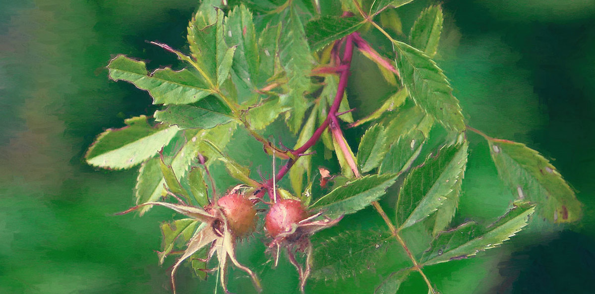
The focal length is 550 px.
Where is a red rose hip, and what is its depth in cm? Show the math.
Position in the image: (283, 216)
Edge pixels: (267, 229), (301, 204)
Size in the image = sqrt((301 - 267)**2 + (229 - 204)**2) = 42 px
True size ~ 1.1 cm
Distance from the camera = focal length * true size / size in the image = 550 * 1.1 / 42 = 14.4 cm
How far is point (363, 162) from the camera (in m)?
0.154
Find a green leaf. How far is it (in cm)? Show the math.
Position in the image: (295, 67)
Edge pixels: (292, 7), (298, 130)
Size in the image = sqrt((298 - 292)**2 + (130 - 7)**2) = 123 px
True size ~ 3.4 cm
Distance from the camera = focal length * true size / size in the image = 550 * 3.4 / 123 = 15.2 cm
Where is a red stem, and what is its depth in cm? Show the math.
Position in the image: (329, 116)
Edge pixels: (270, 190), (352, 34)
Size in the image = sqrt((352 - 270)**2 + (190 - 34)**2) = 176 px
True size ~ 5.2 cm
Distance from the camera = focal length * true size / size in the image = 550 * 5.2 / 176 = 16.2 cm
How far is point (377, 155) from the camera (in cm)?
15.3
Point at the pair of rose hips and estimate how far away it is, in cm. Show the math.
Position in the image: (249, 217)
Edge pixels: (207, 210), (306, 217)
Size in the image = sqrt((306 - 207)**2 + (217 - 210)**2) = 99 px
True size ~ 2.5 cm
Distance from the camera = focal length * true size / size in the image = 550 * 2.5 / 99 = 13.9 cm
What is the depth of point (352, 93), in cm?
18.5
